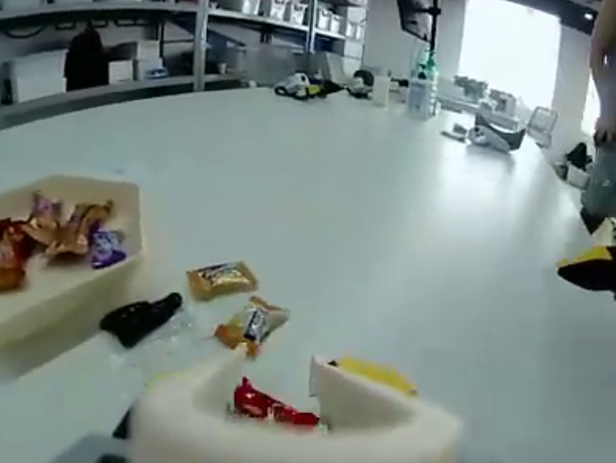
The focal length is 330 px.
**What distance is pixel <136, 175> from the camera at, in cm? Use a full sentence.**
From the viewpoint of this photo, pixel <136, 175> is 35.7 centimetres away.

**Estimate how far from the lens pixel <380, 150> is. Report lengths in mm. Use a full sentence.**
In this image, the depth of pixel <380, 150> is roughly 581 millimetres.

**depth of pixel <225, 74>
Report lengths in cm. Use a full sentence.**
From the lens, pixel <225, 74> is about 229.8 centimetres away.

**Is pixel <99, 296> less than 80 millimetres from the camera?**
no

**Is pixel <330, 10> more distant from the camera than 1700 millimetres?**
yes

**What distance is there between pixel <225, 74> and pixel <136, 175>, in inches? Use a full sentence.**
A string stretched from pixel <225, 74> to pixel <136, 175> would measure 90.4 inches.

